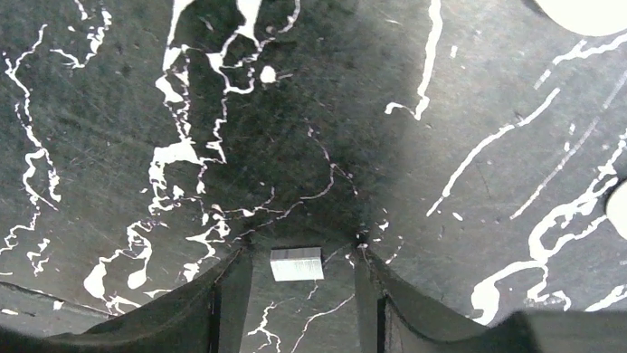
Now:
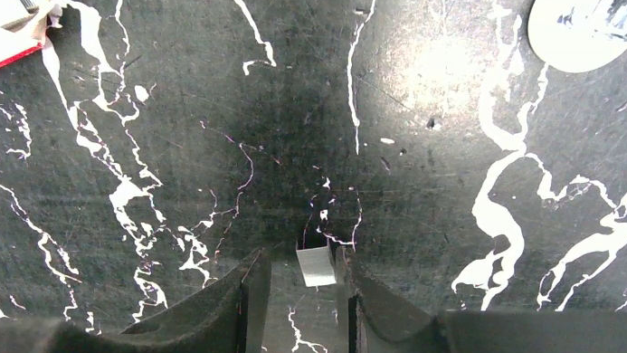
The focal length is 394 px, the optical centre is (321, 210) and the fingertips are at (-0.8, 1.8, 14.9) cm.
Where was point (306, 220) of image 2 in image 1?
[342, 245]
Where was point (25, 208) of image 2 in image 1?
[34, 115]
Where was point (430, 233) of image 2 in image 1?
[433, 290]
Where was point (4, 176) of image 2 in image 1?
[28, 71]
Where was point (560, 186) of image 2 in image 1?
[544, 293]
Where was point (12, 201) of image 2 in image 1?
[20, 101]
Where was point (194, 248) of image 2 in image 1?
[216, 227]
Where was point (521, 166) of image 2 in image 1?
[532, 272]
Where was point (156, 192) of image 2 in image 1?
[213, 166]
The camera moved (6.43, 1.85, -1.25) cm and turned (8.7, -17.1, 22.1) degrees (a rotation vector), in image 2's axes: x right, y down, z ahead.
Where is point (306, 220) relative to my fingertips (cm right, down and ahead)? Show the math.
Match in image 1: (342, 245)
Lens distortion: small
Corrected for the turn = (342, 245) rotated by (-8.7, 17.1, -22.1) degrees = (490, 274)
Disparity in x = 490 - 306 = 184 px
Pixels from centre = 490 - 321 = 169 px
Depth = (focal length * move right - pixels from centre * move ahead) / disparity = (394 * 6.43 - 169 * (-1.25)) / 184 = (2533.42 - (-211.25)) / 184 = 2744.67 / 184 = 14.9 cm
Right of the camera = (x - centre x) * depth / focal length = (306 - 321) * 14.9 / 394 = -0.6 cm
Down from the camera = (y - centre y) * depth / focal length = (220 - 210) * 14.9 / 394 = 0.4 cm
Offset = (right, down, depth) - fingertips = (-0.6, 0.4, 14.9) - (-0.8, 1.8, 14.9) = (0.2, -1.4, 0.0) cm
Between the fingers? maybe
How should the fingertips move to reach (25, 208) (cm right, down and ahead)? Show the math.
Match in image 1: (34, 115)
Lens distortion: small
Corrected for the turn = (34, 115) rotated by (-8.7, 17.1, -22.1) degrees = (183, 261)
Disparity in x = 183 - 25 = 158 px
Pixels from centre = 183 - 321 = -138 px
Depth = (focal length * move right - pixels from centre * move ahead) / disparity = (394 * 6.43 - (-138) * (-1.25)) / 158 = (2533.42 - 172.5) / 158 = 2360.92 / 158 = 14.9 cm
Right of the camera = (x - centre x) * depth / focal length = (25 - 321) * 14.9 / 394 = -11.2 cm
Down from the camera = (y - centre y) * depth / focal length = (208 - 210) * 14.9 / 394 = -0.1 cm
Offset = (right, down, depth) - fingertips = (-11.2, -0.1, 14.9) - (-0.8, 1.8, 14.9) = (-10.4, -1.9, 0.0) cm
Between the fingers? no
